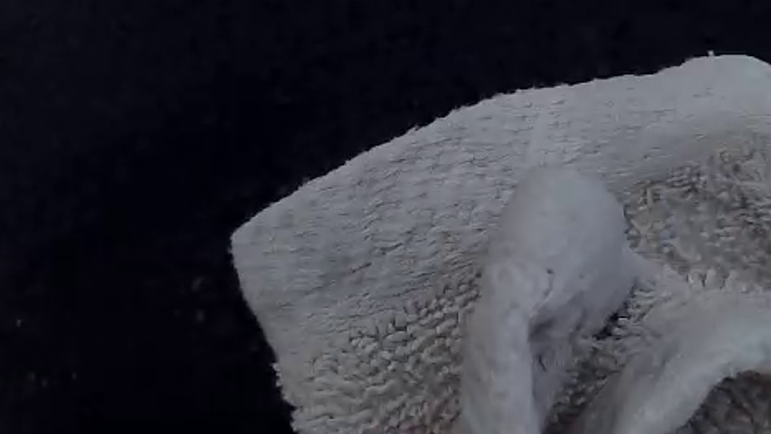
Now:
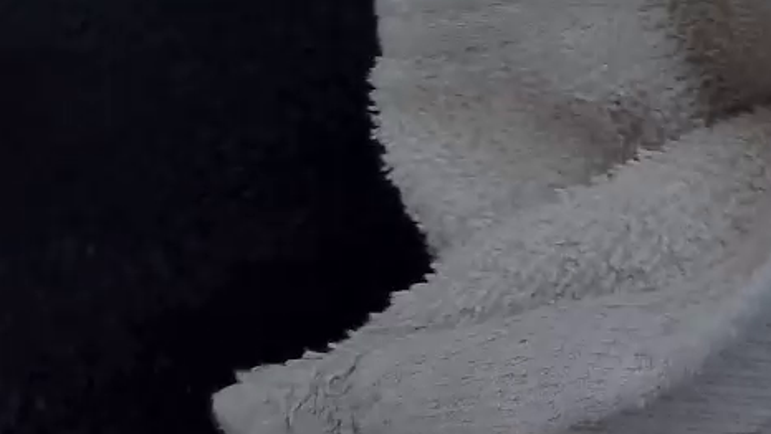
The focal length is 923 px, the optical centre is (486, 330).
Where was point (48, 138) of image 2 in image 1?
out of view
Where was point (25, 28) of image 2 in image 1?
out of view
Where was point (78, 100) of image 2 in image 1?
out of view
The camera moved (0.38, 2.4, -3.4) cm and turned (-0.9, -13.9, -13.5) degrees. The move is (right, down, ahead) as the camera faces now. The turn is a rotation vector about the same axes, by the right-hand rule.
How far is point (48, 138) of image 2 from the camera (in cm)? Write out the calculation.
Same point in image 1: out of view, so can't triangulate
Depth ≈ 21.9 cm
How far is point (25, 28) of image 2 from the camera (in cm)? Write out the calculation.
Same point in image 1: out of view, so can't triangulate
Depth ≈ 23.5 cm
